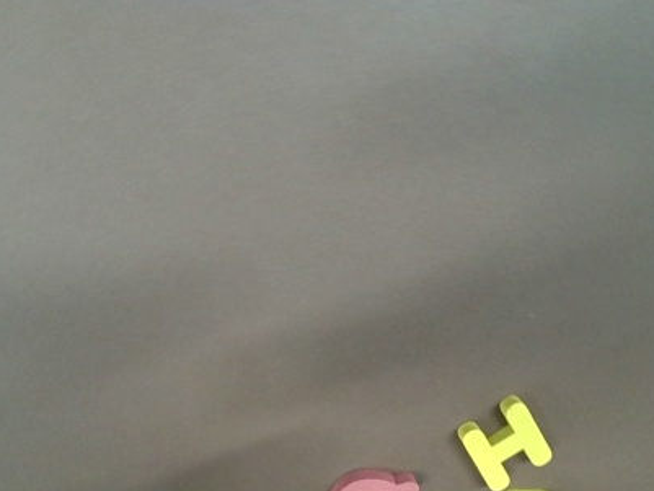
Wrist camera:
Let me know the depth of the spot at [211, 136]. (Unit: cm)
~22 centimetres

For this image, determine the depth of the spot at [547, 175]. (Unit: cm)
~24 centimetres

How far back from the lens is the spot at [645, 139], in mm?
~246 millimetres

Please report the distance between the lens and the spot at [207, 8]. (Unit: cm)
~22 centimetres

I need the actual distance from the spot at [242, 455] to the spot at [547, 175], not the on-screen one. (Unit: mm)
~160 millimetres

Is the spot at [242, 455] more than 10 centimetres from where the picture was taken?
yep

